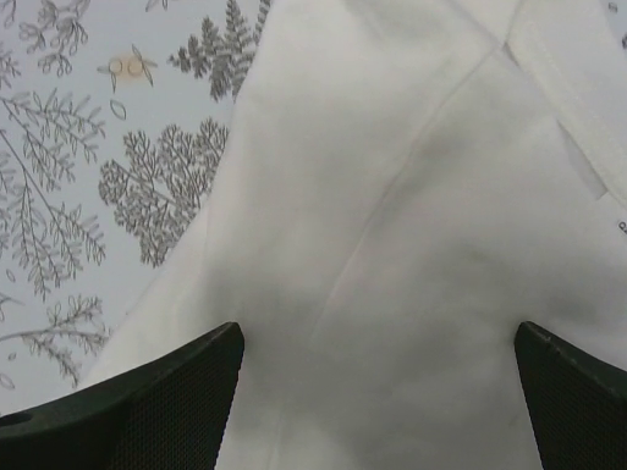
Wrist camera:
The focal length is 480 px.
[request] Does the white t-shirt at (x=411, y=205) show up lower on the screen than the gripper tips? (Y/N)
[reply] N
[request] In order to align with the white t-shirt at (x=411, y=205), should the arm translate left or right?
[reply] right
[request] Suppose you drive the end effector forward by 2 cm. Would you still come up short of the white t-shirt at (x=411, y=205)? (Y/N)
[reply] Y
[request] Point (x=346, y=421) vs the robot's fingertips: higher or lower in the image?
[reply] lower
